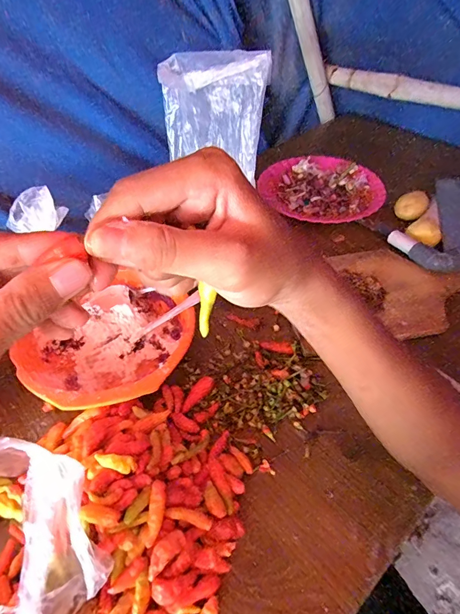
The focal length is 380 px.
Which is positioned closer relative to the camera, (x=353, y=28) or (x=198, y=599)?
(x=198, y=599)

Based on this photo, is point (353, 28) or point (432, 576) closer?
point (353, 28)

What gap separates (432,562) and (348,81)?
118.3cm

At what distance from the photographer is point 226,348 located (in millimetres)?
475

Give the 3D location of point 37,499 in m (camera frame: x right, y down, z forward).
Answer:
(-0.137, 0.137, 0.273)

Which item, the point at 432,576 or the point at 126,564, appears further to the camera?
the point at 432,576

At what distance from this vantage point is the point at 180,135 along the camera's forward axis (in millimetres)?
543

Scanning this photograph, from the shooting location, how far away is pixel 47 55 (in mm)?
634

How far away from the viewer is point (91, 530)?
0.302 metres

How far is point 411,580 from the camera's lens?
948 millimetres

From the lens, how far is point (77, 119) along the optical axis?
706 millimetres

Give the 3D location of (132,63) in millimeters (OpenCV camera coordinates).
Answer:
(-178, -447, 705)

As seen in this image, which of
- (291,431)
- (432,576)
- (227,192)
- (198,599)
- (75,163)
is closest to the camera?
(227,192)

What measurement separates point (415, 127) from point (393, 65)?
5.49 inches

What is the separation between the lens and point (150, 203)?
16.6cm

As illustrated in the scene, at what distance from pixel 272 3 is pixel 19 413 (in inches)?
34.33

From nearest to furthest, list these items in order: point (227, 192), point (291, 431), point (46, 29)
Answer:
point (227, 192)
point (291, 431)
point (46, 29)

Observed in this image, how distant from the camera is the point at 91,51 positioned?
2.186ft

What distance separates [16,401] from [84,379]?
0.078 m

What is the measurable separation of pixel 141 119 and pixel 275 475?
700 mm

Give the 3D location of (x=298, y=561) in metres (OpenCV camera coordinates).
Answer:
(0.058, 0.217, 0.327)

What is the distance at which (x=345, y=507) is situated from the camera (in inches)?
14.03

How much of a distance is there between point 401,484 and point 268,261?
1.005ft
